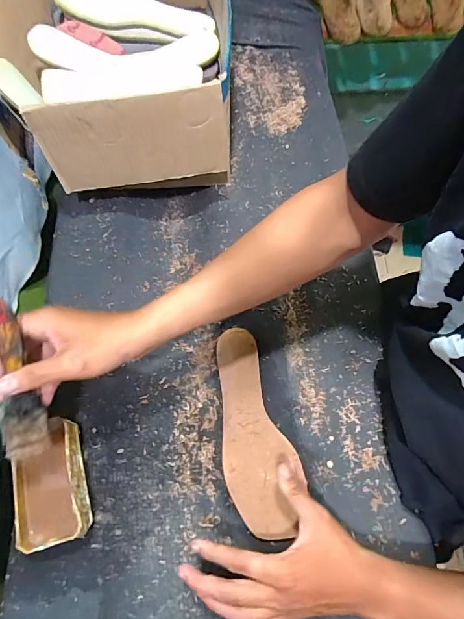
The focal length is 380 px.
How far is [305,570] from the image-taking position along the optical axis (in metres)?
0.337

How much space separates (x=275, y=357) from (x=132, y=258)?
257 mm

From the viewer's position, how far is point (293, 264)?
1.233 ft

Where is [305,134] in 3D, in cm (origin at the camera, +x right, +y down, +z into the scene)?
(12.4, -29.3, 64.3)

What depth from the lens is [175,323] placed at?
14.60 inches

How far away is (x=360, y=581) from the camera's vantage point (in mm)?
335

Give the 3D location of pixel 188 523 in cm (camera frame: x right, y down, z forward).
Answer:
(-5.1, 25.1, 44.2)

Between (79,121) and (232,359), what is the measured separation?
335 mm

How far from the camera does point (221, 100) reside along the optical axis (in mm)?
456

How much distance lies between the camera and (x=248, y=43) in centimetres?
73.2

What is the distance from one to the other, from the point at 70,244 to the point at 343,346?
1.363ft

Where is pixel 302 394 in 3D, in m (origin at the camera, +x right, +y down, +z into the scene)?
(0.090, 0.110, 0.482)

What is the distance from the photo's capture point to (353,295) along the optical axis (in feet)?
1.733

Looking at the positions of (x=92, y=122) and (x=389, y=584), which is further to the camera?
(x=92, y=122)

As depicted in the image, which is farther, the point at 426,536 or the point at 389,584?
the point at 426,536

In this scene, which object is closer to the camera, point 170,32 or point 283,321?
point 283,321

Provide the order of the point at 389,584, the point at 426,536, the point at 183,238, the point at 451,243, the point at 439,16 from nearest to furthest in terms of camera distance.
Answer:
the point at 451,243, the point at 389,584, the point at 426,536, the point at 183,238, the point at 439,16

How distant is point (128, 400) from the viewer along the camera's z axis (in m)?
0.487

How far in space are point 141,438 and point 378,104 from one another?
1.035 m

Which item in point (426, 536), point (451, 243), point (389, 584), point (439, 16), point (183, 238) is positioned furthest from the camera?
point (439, 16)

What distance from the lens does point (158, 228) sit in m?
0.609

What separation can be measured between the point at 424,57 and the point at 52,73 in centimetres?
103.3

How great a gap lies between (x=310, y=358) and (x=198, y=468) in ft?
0.650
